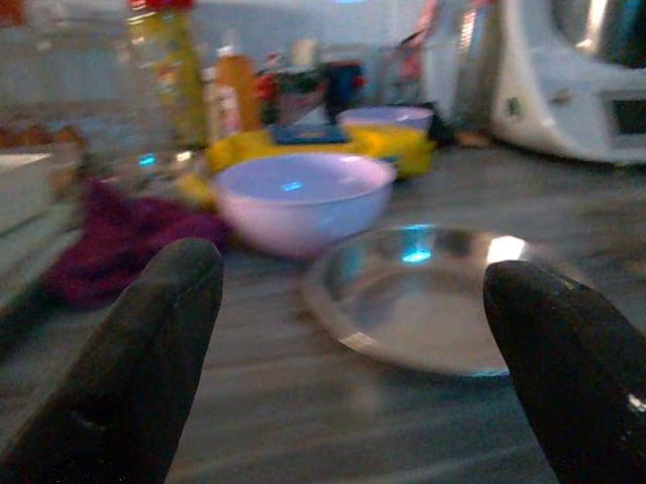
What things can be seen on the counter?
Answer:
Bowls, a metal dish, bottles, cloths, a white appliance
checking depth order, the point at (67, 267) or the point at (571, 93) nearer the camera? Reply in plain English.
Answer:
Between the point at (67, 267) and the point at (571, 93), the one more in the foreground is the point at (67, 267).
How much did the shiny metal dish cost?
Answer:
The photo can't tell me what the dish cost.
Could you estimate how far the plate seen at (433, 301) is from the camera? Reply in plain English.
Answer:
The estimated depth of the plate seen at (433, 301) from the camera is 0.269 m.
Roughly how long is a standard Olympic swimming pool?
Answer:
About 50 metres
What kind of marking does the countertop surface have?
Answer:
Grey streaks
